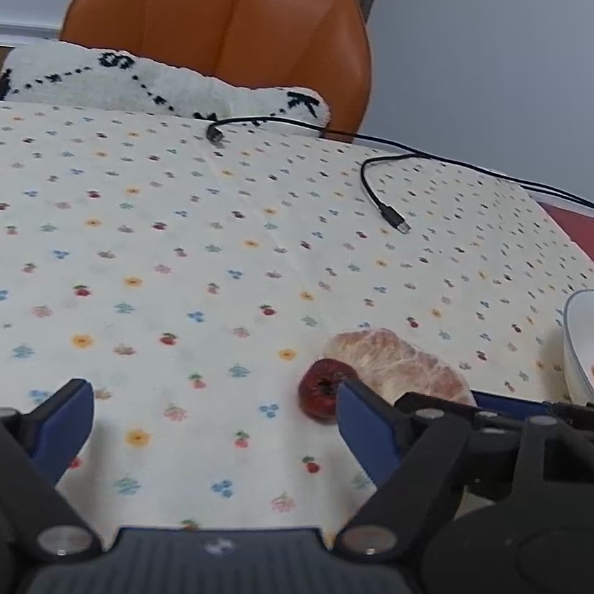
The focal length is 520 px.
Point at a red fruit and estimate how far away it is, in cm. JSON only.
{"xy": [319, 385], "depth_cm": 19.9}
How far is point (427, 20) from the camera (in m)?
1.347
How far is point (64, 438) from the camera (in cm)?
12.3
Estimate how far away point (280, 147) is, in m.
0.440
